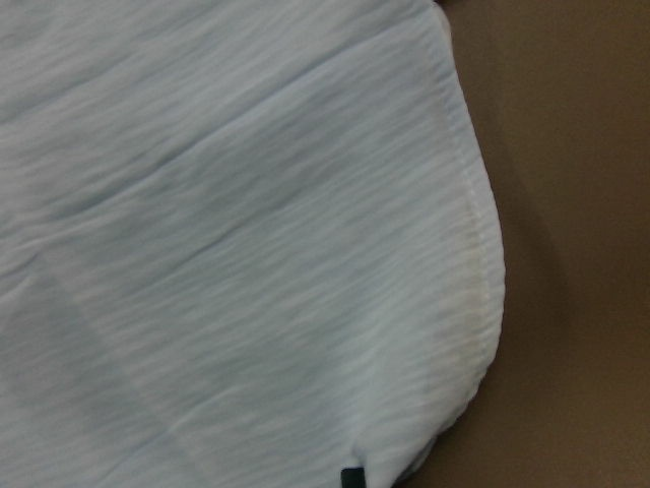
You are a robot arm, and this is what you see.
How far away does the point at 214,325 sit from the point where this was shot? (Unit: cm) 15.9 cm.
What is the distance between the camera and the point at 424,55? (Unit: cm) 15.7 cm.
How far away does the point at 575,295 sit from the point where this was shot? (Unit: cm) 15.7 cm.
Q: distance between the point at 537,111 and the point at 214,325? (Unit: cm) 13.1 cm.
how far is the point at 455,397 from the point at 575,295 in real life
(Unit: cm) 5.3 cm.
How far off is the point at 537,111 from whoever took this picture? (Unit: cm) 15.9 cm.
